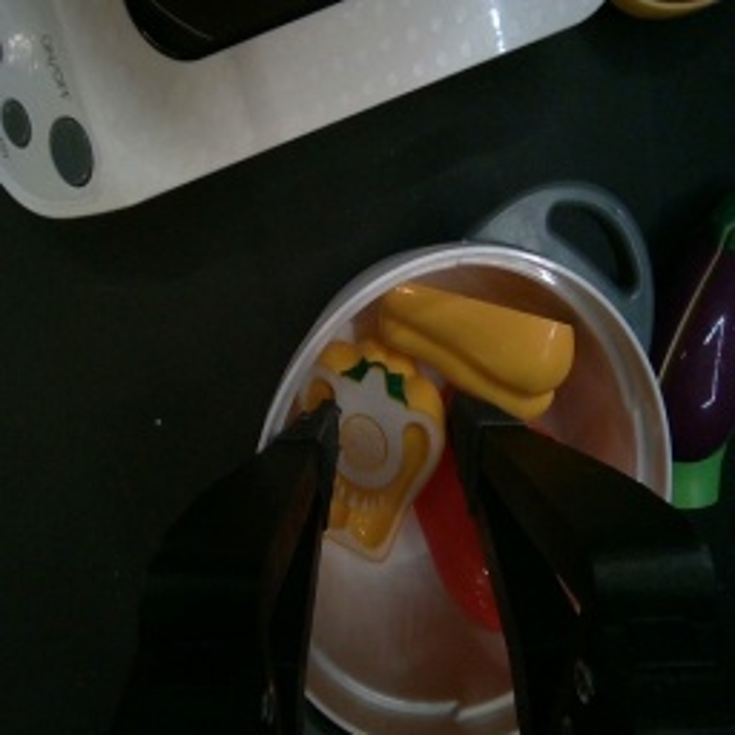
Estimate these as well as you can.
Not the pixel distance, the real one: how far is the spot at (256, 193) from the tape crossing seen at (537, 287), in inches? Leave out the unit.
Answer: tape crossing not visible
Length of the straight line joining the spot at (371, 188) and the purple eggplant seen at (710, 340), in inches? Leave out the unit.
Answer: 4.9
